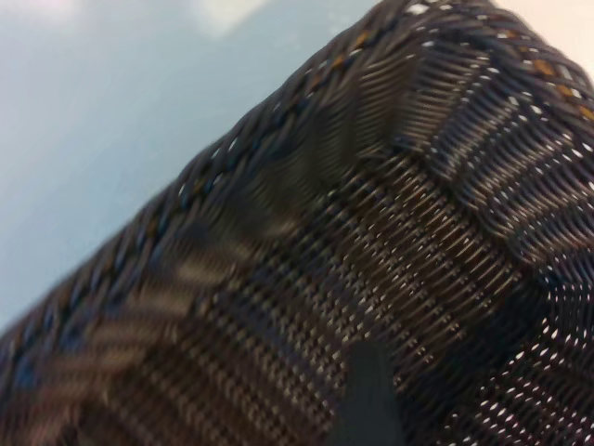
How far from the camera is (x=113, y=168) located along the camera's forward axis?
250 mm

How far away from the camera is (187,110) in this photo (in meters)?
0.252

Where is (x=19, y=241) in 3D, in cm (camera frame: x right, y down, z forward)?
(-14.5, 1.6, 24.8)

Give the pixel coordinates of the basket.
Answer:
[279,122]

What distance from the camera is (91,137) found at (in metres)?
0.250

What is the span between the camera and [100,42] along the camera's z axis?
250 mm

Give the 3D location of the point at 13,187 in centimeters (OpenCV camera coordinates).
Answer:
(-14.9, -1.2, 24.8)

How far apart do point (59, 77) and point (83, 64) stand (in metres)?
0.014

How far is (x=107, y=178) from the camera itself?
0.250 meters

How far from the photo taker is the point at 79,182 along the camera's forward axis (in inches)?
9.84

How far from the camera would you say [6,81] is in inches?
9.68

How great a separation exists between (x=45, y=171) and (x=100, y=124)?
0.037 metres

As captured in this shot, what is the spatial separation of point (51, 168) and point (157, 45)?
8.4 cm

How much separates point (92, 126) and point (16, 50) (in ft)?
0.172

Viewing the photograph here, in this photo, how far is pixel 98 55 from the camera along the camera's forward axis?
0.822 ft
